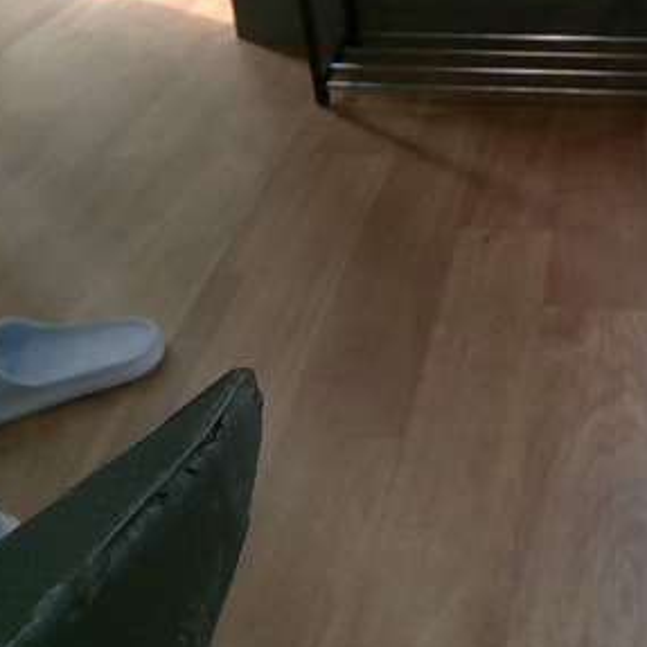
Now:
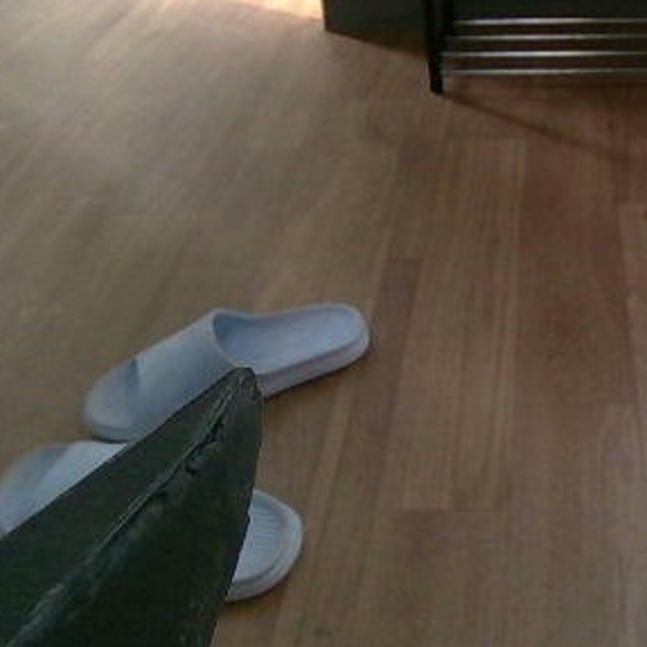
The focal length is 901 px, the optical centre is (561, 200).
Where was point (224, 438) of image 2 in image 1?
on the gripper
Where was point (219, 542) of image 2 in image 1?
on the gripper
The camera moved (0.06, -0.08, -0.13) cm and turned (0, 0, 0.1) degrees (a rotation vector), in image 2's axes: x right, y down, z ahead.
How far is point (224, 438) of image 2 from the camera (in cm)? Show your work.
In image 1: it moves with the camera, so can't triangulate
Depth by eye ≈ 8.7 cm
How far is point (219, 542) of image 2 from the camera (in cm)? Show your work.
In image 1: it moves with the camera, so can't triangulate
Depth by eye ≈ 8.7 cm
